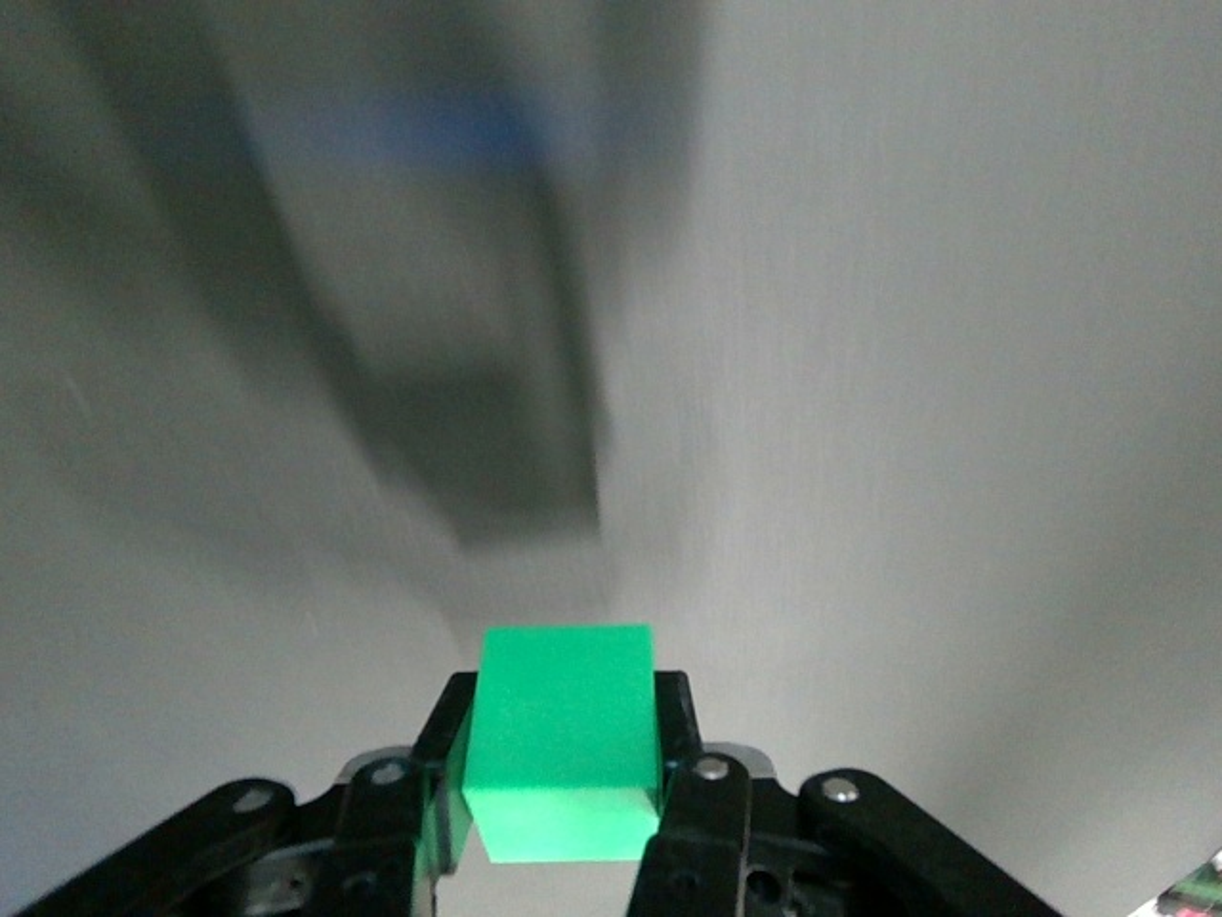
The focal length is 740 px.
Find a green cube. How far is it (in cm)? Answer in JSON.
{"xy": [562, 778], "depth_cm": 12.6}
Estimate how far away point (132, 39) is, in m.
0.103
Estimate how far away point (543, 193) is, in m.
0.124
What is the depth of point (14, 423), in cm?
14.4
